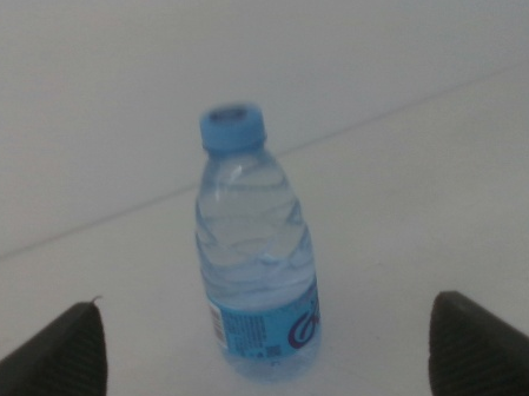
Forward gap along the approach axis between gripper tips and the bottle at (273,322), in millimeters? 146 millimeters
